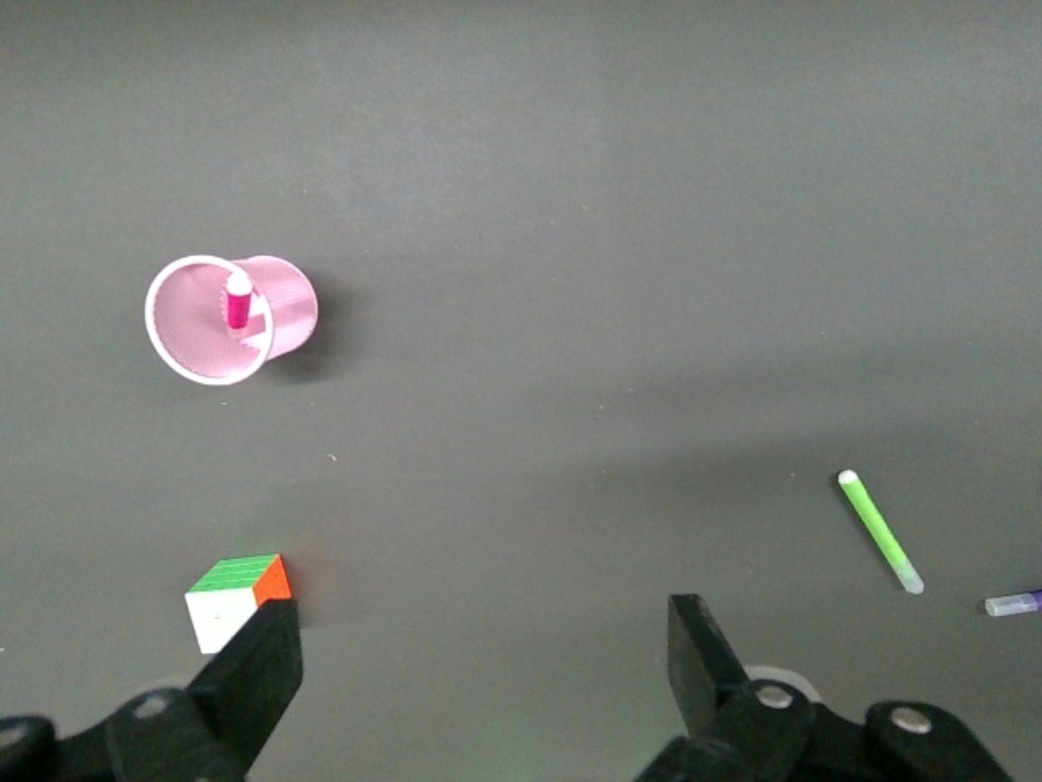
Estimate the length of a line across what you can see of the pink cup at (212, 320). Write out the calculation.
True size ≈ 12.1 cm
Edge pixels: (145, 320), (316, 320)
Size in pixels = 316 − 145 = 171 px
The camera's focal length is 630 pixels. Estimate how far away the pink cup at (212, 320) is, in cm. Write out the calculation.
Depth = focal length × true size / size in pixels = 630 × 12.1 / 171 = 44.6 cm
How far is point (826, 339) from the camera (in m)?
0.509
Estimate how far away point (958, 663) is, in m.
0.574
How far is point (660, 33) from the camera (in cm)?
45.9
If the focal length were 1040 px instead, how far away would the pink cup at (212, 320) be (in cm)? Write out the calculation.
Depth = focal length × true size / size in pixels = 1040 × 12.1 / 171 = 73.6 cm
